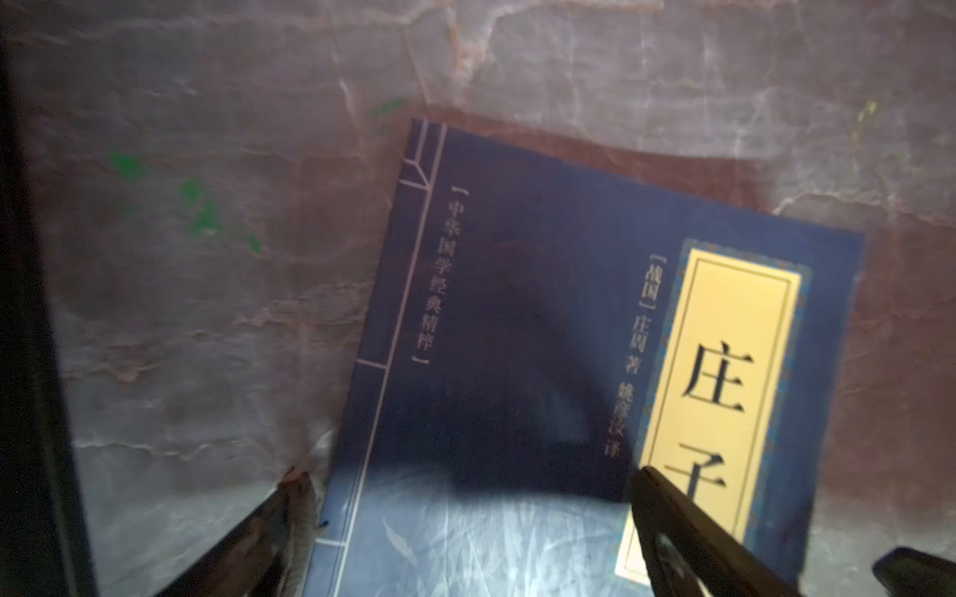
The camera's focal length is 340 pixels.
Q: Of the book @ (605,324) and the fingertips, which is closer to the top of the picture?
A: the book @ (605,324)
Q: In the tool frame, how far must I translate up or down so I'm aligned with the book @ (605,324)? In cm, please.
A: up by 3.4 cm
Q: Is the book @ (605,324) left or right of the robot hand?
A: right
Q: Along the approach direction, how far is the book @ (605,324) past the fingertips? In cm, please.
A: 2.6 cm
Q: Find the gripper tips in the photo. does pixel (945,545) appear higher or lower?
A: lower
